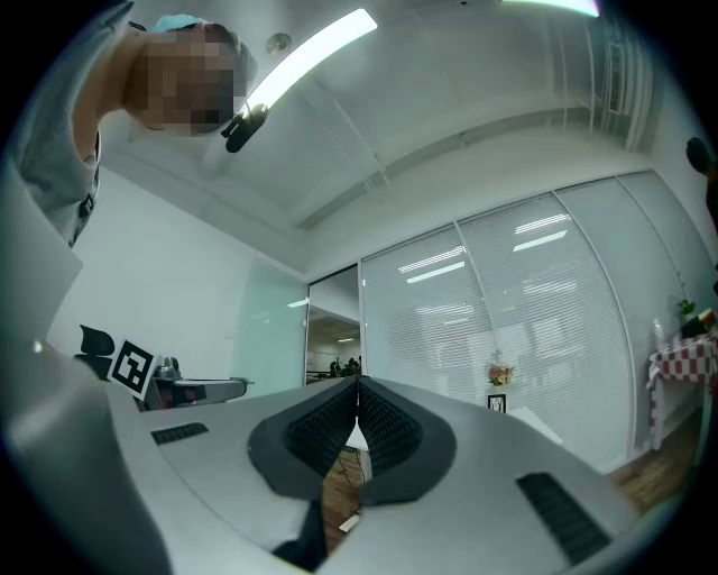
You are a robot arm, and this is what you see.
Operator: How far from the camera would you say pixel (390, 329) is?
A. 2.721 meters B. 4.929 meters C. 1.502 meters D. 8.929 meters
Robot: C
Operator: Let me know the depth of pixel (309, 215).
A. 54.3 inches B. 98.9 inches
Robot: B
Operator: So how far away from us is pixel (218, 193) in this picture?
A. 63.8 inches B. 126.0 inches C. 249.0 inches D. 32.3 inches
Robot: A
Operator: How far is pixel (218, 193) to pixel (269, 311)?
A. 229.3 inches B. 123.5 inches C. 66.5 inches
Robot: C
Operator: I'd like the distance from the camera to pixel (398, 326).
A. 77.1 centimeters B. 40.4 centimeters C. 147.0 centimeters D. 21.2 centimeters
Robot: C
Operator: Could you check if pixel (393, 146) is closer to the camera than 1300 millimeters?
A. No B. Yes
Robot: A
